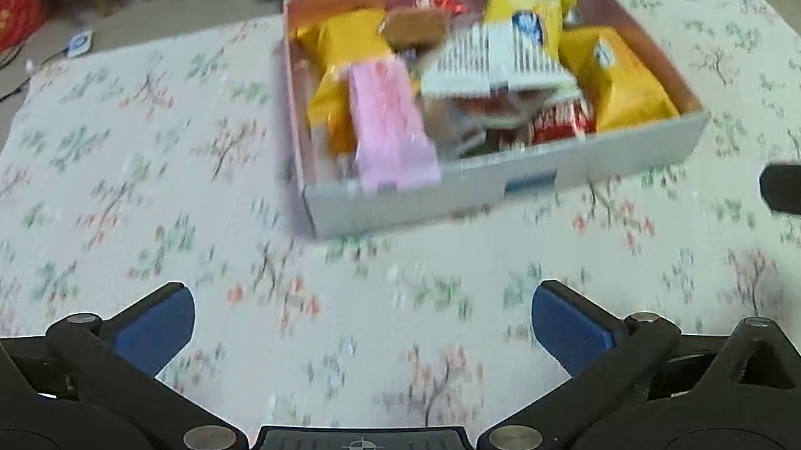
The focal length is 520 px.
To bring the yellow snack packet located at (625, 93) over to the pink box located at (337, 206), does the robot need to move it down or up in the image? down
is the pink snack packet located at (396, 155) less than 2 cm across no
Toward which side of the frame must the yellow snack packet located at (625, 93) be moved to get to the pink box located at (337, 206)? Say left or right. left
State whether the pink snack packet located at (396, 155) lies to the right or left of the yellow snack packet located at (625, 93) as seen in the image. left
